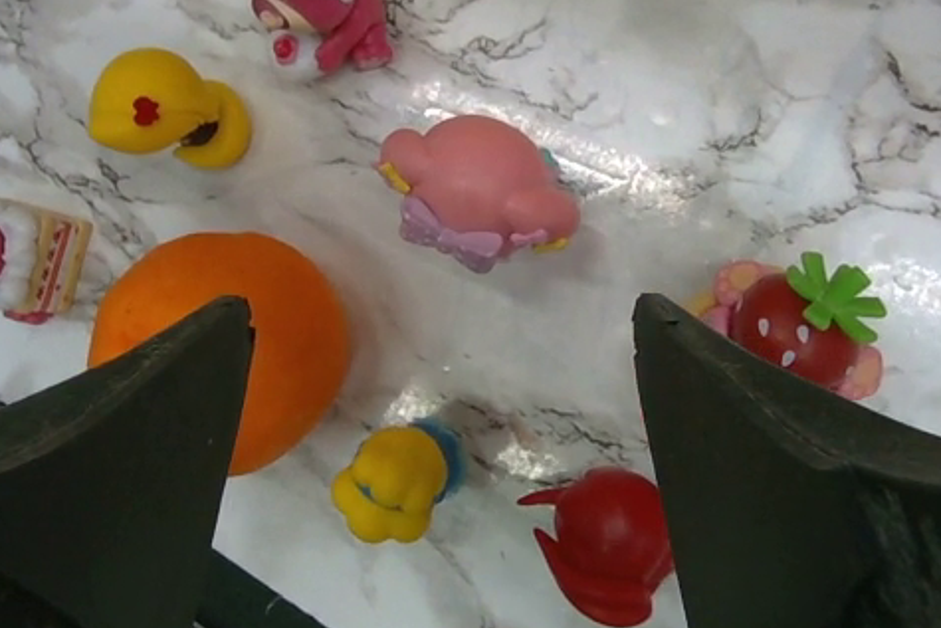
(1) In the photo, does the yellow duck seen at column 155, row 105 lie right or left of the pink strawberry-capped toy seen at column 486, row 199?
Solution: Left.
(2) In comparison with the red toy seen at column 609, row 557, is the yellow toy seen at column 407, row 468 positioned left or right in the photo?
Solution: Left.
(3) To land on the purple bow, should the red toy seen at column 609, row 557 move up or down on screen?
Solution: Up.
(4) To put the yellow duck where the purple bow is, should it go right or left in the photo?
Solution: Right.
